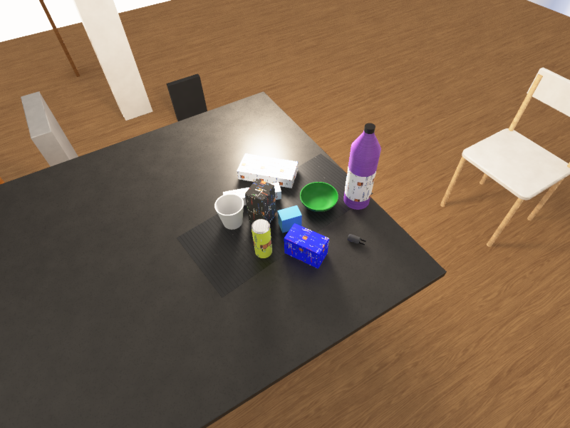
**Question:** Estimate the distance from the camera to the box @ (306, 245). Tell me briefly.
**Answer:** Roughly 1074 mm from the viewpoint.

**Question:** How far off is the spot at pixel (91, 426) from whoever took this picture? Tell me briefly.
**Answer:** Around 866 mm.

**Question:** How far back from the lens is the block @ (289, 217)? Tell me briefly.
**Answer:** Looks like 1162 mm.

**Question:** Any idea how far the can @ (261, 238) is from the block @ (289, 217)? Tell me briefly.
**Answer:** Close to 142 mm.

